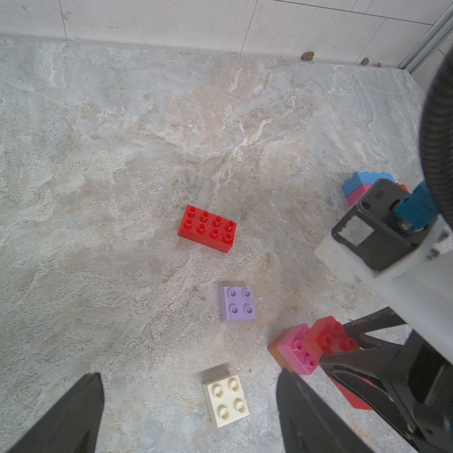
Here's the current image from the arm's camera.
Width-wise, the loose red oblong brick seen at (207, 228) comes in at 3 cm.
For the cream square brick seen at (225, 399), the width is 3 cm.
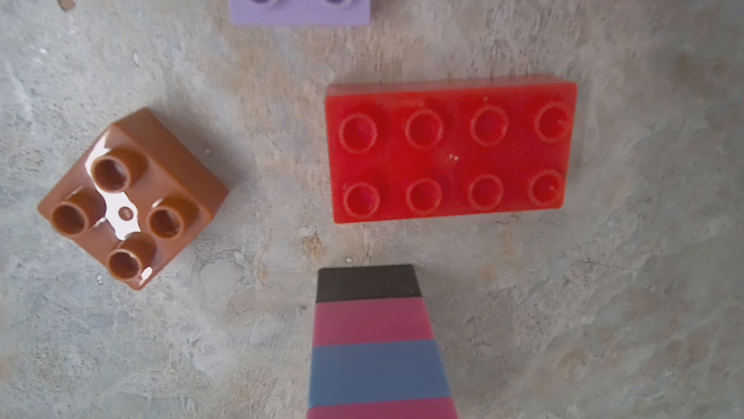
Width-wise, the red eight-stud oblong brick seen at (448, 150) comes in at 3 cm.
